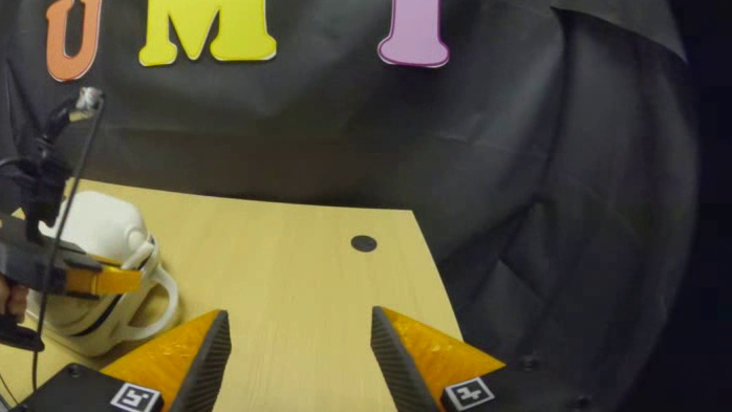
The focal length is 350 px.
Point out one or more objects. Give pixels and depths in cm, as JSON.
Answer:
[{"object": "black cloth wall", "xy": [308, 120], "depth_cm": 70.6}]

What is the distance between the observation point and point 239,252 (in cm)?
61.8

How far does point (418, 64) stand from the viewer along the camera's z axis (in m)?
0.645

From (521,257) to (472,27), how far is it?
784 millimetres

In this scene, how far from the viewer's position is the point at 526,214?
967 mm

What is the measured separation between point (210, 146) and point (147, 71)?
11.40 inches

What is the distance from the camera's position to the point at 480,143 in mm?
795

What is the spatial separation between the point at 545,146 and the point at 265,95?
0.781m

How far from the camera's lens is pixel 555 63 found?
71.8cm

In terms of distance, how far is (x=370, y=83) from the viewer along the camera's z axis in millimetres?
672

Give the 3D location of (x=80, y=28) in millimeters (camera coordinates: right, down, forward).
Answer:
(-820, -581, 552)

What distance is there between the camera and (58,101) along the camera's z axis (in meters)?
0.659

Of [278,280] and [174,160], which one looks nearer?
[278,280]

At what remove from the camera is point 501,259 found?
3.504ft

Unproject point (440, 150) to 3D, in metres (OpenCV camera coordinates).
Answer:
(0.187, -0.148, 0.786)

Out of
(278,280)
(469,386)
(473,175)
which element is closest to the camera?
(469,386)

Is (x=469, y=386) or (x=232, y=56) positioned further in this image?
(x=232, y=56)

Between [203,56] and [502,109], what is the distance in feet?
2.459
